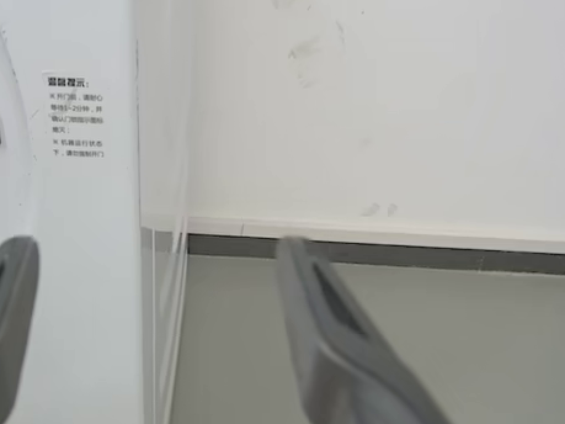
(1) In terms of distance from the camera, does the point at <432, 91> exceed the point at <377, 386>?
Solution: Yes.
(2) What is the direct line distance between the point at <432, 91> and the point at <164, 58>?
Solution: 620mm.
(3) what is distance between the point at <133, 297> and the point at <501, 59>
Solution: 748mm.
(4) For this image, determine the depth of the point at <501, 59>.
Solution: 958mm.
